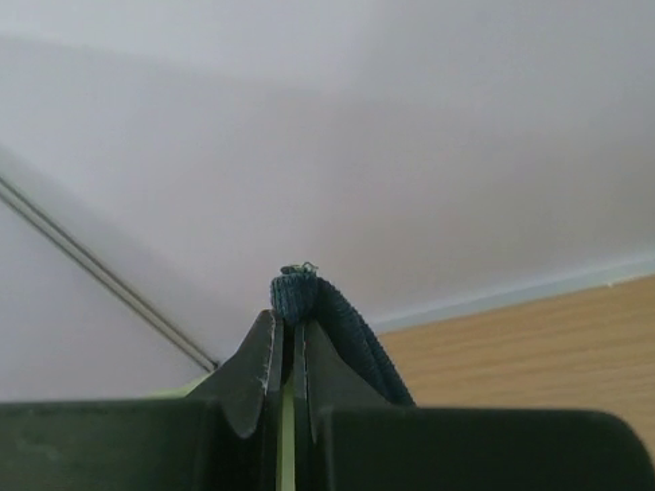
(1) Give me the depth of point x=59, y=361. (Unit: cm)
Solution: Estimated at 91.3 cm.
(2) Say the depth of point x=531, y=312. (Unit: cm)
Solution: 75.3 cm from the camera.
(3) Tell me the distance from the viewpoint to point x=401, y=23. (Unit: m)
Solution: Around 0.581 m.
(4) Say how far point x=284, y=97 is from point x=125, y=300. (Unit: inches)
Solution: I get 23.5 in.
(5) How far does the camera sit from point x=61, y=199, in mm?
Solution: Around 923 mm.
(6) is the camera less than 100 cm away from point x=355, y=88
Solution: yep
